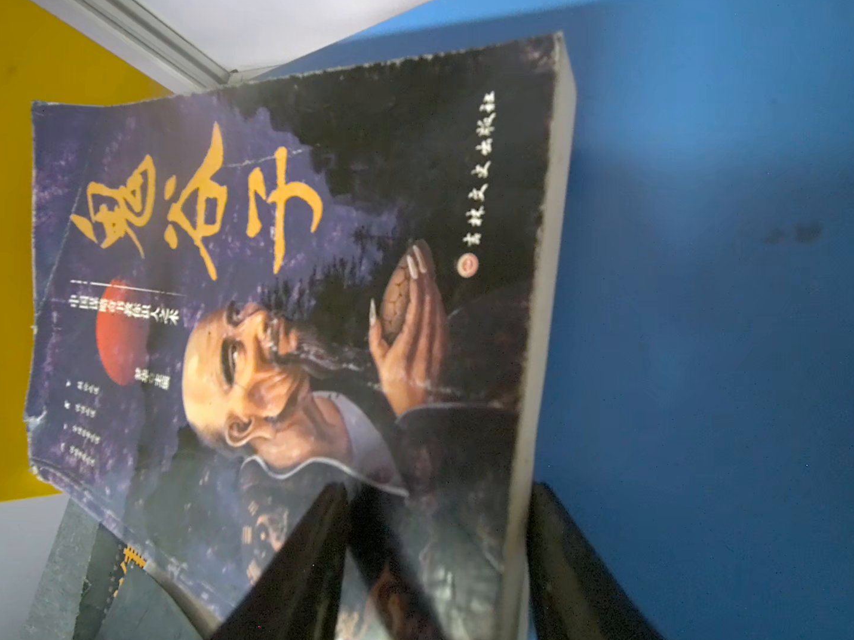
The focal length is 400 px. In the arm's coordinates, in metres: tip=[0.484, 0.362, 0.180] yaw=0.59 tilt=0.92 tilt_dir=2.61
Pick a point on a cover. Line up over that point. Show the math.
Cover: at (333, 314)
Going straight down, the gripper lands at: (427, 506)
Error right in the image ~ -0.017 m
Error up in the image ~ 0.041 m
Image right, in the arm's axes = (cos(yaw), sin(yaw)) = (cos(0.59), sin(0.59)) = (0.831, 0.556)
Image up, in the arm's axes = (-sin(yaw), cos(yaw)) = (-0.556, 0.831)
Move = error right * image right + error up * image up = -0.017 * (0.831, 0.556) + 0.041 * (-0.556, 0.831) = (-0.037, 0.025) m
New position = tip + move = (0.484, 0.362) + (-0.037, 0.025) = (0.447, 0.387) m
Length of the move = sqrt((-0.037)**2 + 0.025**2) = 0.045 m
Already lined up (within 0.02 m)? 0.045 >= 0.02, so no
